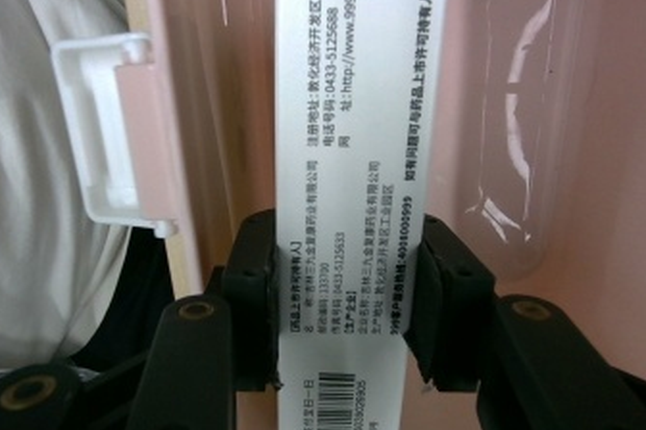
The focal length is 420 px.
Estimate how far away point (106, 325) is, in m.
0.303
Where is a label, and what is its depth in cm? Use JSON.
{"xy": [356, 33], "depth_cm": 6.4}
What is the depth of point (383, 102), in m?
0.068
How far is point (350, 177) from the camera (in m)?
0.072
